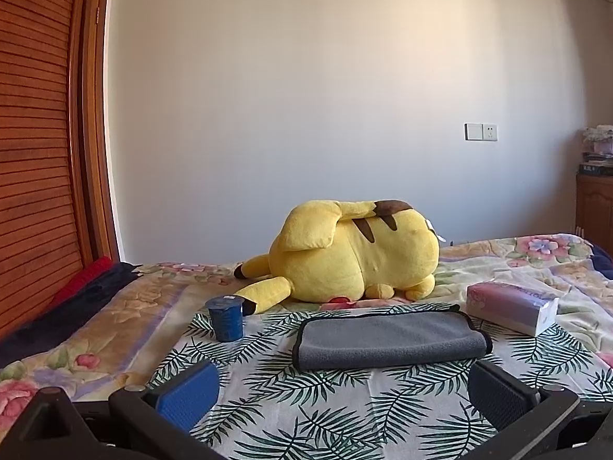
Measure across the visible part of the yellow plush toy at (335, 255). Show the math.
True size ≈ 21.3 cm
Opposite edges: (331, 201), (339, 297)
Apparent size = sqrt((339 - 331)^2 + (297 - 201)^2) = 96 px
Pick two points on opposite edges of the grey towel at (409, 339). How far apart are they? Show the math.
True size ≈ 28.4 cm
Opposite edges: (295, 345), (486, 335)
Apparent size = sqrt((486 - 295)^2 + (345 - 335)^2) = 191 px
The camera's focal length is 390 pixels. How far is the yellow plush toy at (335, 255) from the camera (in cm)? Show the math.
Depth = focal length * true size / apparent size = 390 * 21.3 / 96 = 86.5 cm
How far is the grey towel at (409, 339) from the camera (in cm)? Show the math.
Depth = focal length * true size / apparent size = 390 * 28.4 / 191 = 58.0 cm
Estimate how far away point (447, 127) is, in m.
1.741
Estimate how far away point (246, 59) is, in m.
1.615
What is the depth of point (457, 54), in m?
1.635
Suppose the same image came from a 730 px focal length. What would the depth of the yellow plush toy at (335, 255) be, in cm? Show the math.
Depth = focal length * true size / apparent size = 730 * 21.3 / 96 = 162.0 cm
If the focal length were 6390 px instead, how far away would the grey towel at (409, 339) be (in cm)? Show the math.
Depth = focal length * true size / apparent size = 6390 * 28.4 / 191 = 950.1 cm
